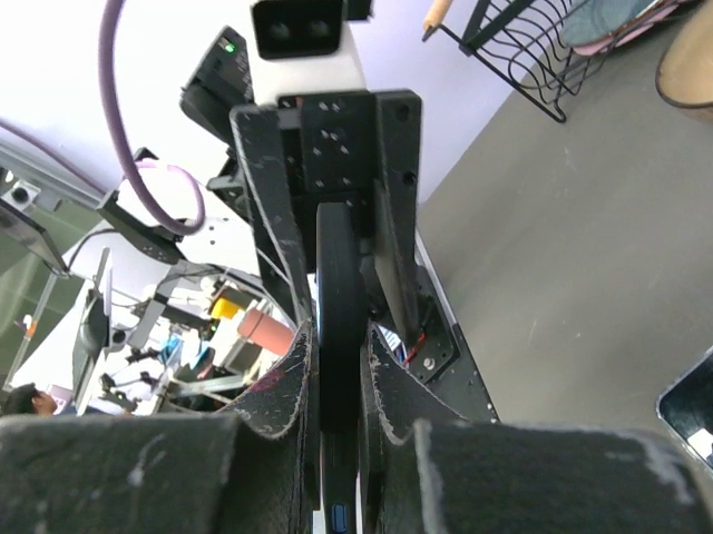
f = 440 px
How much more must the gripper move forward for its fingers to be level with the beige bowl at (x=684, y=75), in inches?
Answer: 9.7 in.
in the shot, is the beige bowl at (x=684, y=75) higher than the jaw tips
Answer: Yes.
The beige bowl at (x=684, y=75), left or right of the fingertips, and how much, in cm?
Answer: Right 25.6 cm.
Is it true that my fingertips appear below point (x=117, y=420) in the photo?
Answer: No.
